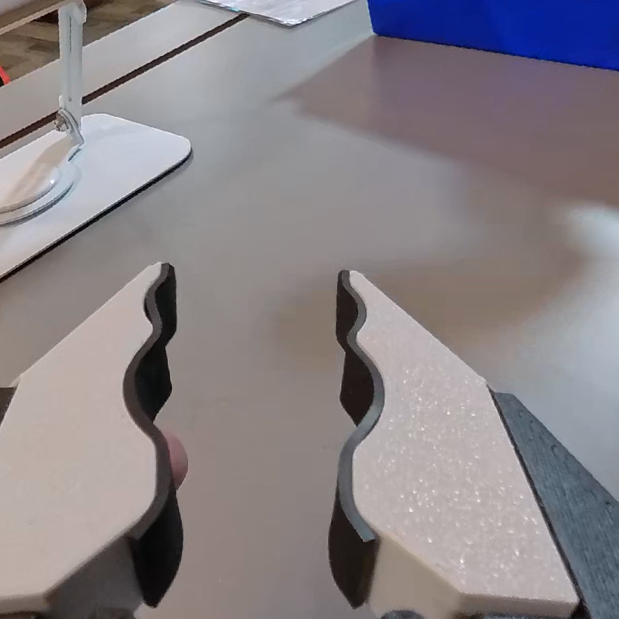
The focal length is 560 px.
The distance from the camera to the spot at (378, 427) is 86 mm.
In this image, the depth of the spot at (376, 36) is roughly 508 mm.
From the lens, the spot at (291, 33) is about 562 mm away.
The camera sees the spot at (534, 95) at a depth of 379 mm.
